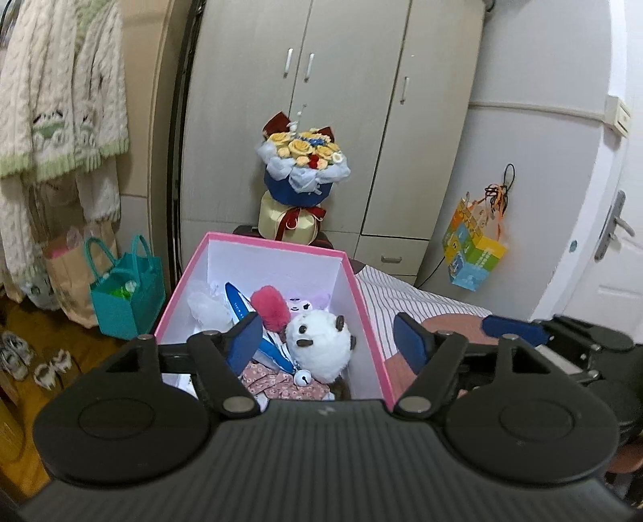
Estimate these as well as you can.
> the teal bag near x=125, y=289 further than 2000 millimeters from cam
Nope.
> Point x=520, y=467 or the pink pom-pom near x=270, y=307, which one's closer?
Point x=520, y=467.
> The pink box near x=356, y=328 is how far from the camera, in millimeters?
344 millimeters.
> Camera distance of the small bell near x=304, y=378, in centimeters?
30.8 centimeters.
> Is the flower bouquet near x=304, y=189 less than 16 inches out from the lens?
Nope.
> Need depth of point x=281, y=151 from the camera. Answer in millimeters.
764 millimeters.
